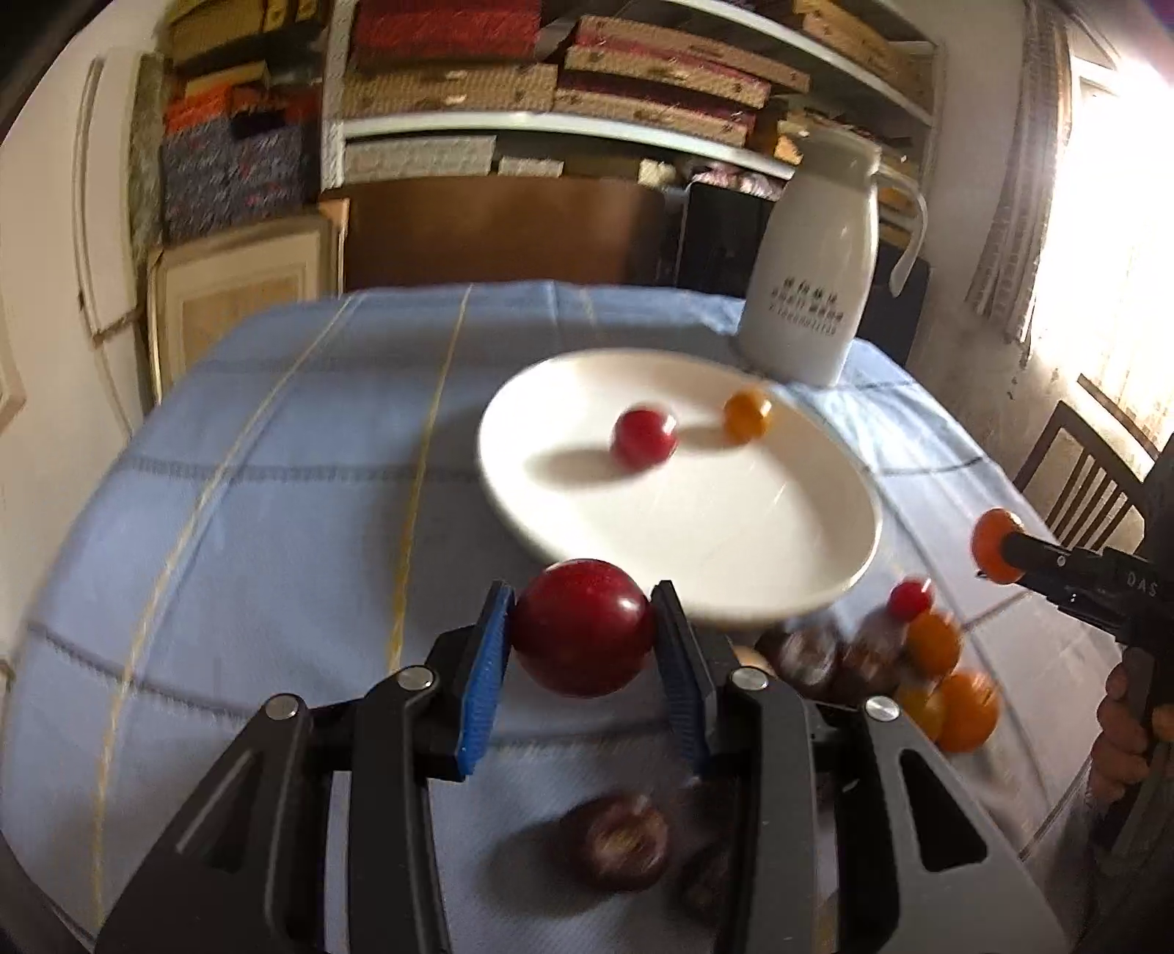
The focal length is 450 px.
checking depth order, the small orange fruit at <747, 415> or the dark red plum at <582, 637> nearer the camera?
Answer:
The dark red plum is closer to the camera.
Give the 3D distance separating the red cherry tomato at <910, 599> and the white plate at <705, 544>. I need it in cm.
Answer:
I'd say 13.6 centimeters.
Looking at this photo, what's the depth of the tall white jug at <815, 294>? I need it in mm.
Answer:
I'd say 394 millimeters.
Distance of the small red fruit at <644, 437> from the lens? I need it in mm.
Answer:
I'd say 267 millimeters.
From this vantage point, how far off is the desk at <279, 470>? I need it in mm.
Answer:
About 259 millimeters.
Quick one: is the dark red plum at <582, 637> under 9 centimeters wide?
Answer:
yes
